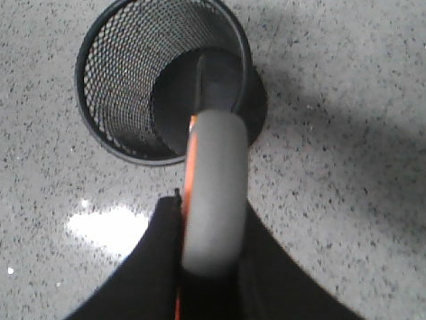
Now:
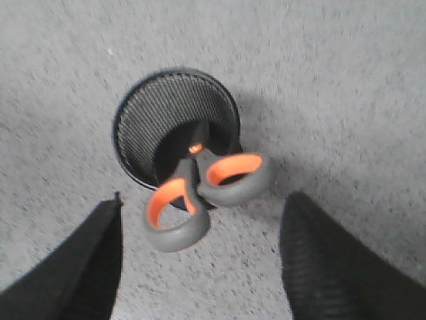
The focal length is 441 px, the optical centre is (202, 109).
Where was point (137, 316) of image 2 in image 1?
hidden
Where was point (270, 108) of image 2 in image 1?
[305, 26]
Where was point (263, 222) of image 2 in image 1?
[293, 180]
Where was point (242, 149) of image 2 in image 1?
[266, 84]
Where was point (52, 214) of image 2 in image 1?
[37, 167]
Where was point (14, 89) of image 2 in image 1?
out of view
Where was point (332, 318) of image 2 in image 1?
on the gripper
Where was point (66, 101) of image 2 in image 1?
[45, 26]
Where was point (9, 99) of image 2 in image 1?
out of view
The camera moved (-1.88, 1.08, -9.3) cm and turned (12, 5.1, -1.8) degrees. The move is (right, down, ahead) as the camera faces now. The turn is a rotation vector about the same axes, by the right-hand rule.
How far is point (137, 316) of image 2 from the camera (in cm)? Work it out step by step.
Same point in image 1: hidden, so can't triangulate
Depth by eye ≈ 34.6 cm
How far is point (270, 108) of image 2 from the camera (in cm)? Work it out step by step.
Same point in image 1: (305, 26)
Lens distortion: small
Without the rotation = (305, 26) rotated by (-12, -5.1, 1.8) degrees = (264, 123)
Disparity in y = 123 - 108 = 15 px
Pixels from centre = 123 - 109 = 14 px
Depth = (focal length · move down - pixels from centre · move ahead) / disparity = (441 · 1.08 - 14 · (-9.3)) / 15 = (476.28 - (-130.2)) / 15 = 606.48 / 15 = 40.4 cm
